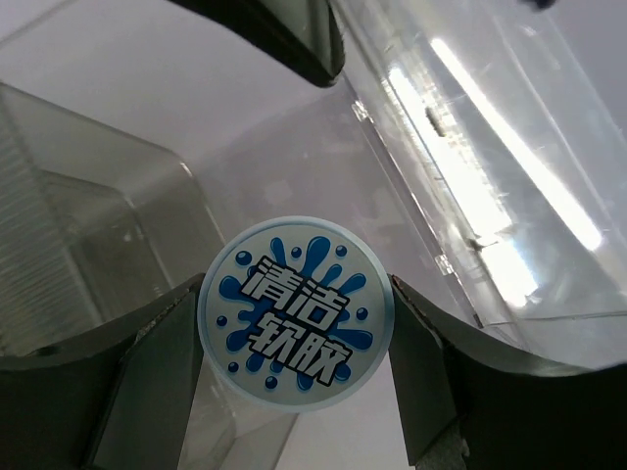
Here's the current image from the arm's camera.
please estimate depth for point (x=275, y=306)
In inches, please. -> 4.6
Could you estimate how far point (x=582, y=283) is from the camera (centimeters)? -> 29.9
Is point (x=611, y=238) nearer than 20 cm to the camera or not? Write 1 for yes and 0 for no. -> 0
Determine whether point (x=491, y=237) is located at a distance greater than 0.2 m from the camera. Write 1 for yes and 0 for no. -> 1
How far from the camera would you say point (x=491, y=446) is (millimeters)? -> 64
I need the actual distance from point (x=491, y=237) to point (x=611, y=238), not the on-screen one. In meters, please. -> 0.087
